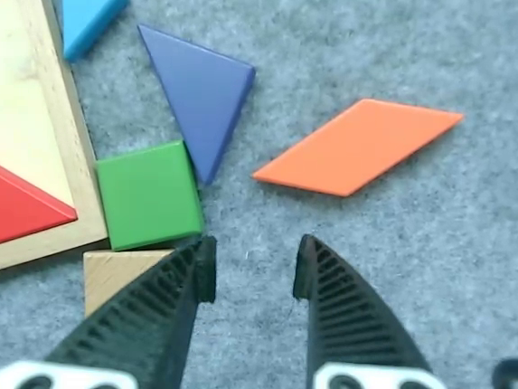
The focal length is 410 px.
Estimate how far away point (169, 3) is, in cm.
16.6
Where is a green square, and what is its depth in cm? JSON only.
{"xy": [150, 194], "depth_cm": 15.6}
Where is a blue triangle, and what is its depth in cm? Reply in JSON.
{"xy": [87, 1], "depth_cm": 16.0}
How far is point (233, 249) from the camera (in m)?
0.163
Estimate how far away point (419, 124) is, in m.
0.147
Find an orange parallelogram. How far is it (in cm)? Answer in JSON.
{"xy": [357, 145], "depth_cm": 14.9}
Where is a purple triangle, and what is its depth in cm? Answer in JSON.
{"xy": [199, 90], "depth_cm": 15.5}
